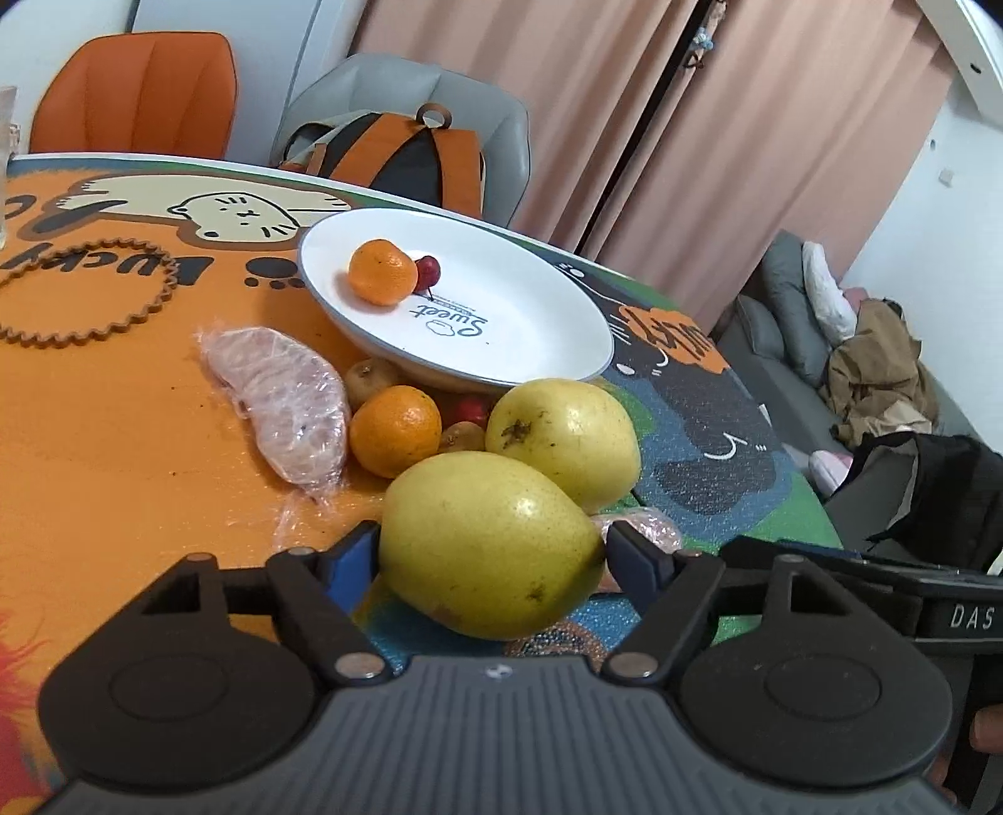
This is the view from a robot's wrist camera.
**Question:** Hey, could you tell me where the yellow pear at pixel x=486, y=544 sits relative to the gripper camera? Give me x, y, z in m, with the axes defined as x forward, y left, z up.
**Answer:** (0.121, 0.003, -0.034)

